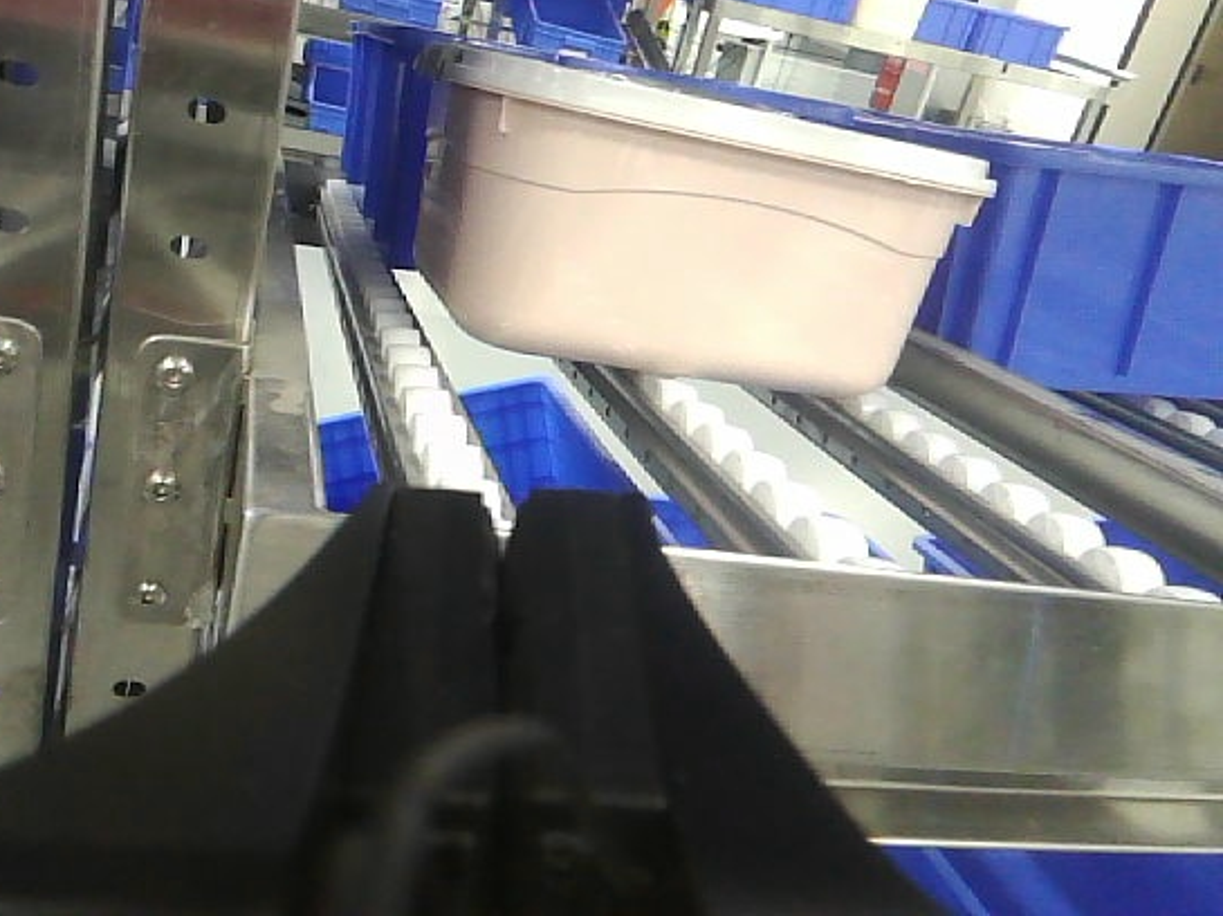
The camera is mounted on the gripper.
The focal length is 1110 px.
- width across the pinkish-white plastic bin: 15 cm
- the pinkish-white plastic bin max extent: 29 cm
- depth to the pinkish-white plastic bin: 59 cm
